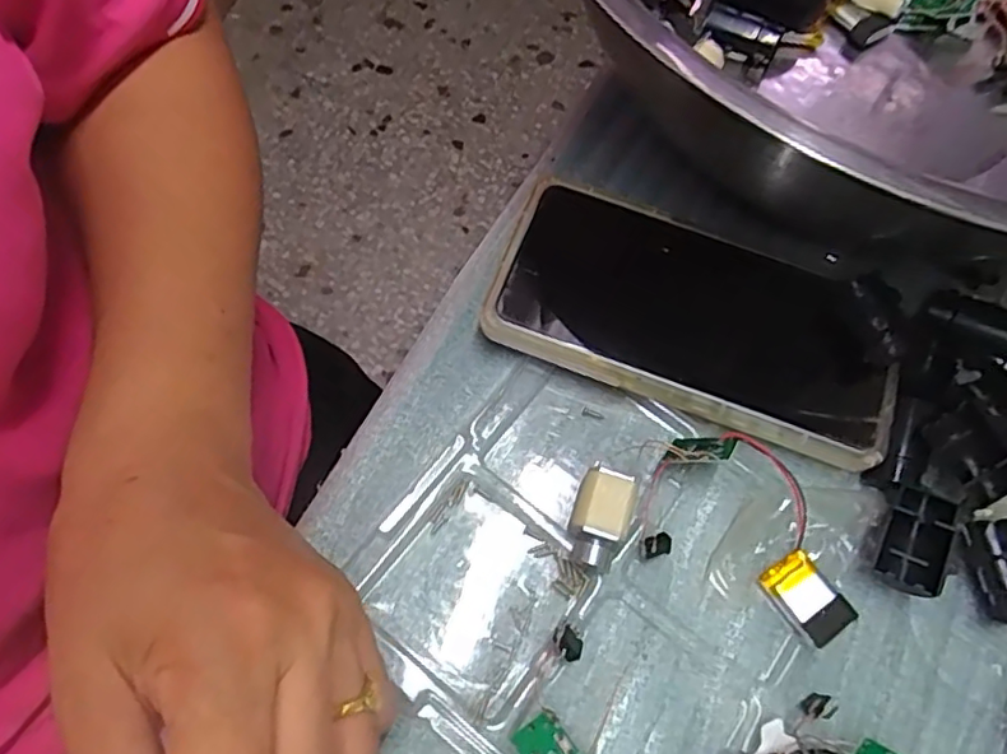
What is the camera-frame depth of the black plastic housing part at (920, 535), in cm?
26.4
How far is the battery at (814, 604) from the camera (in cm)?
26.0
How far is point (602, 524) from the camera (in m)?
0.256
